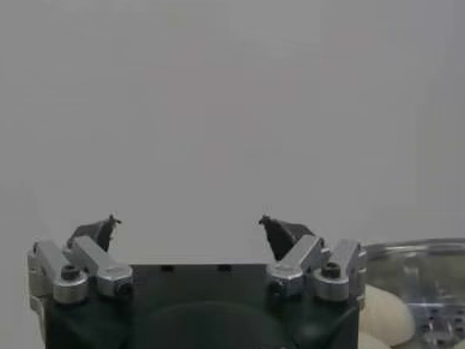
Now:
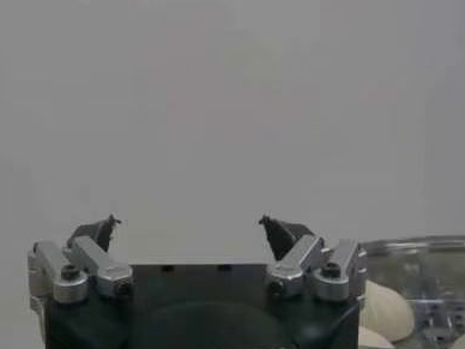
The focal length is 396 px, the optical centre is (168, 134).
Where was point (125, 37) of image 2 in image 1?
[122, 40]
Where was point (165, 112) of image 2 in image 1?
[163, 114]
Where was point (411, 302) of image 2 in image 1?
[411, 306]
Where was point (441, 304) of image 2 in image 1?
[441, 307]
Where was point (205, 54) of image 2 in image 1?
[203, 56]
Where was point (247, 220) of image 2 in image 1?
[245, 223]
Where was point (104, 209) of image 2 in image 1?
[102, 212]
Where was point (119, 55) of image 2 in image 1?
[116, 58]
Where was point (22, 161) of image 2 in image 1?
[19, 164]
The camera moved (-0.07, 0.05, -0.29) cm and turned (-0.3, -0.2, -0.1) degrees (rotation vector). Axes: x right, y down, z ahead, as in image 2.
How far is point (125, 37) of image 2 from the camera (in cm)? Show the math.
In image 1: (122, 40)
Lens distortion: small
Corrected for the turn = (122, 40) rotated by (0.3, 0.2, 0.1) degrees = (124, 38)
Shift in x = 124 - 125 = -1 px, too small to triangulate
Depth: about 67.5 cm
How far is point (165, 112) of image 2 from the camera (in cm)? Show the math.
In image 1: (163, 114)
Lens distortion: small
Corrected for the turn = (163, 114) rotated by (0.3, 0.2, 0.1) degrees = (164, 112)
Shift in x = 164 - 165 = -1 px, too small to triangulate
Depth: about 67.3 cm
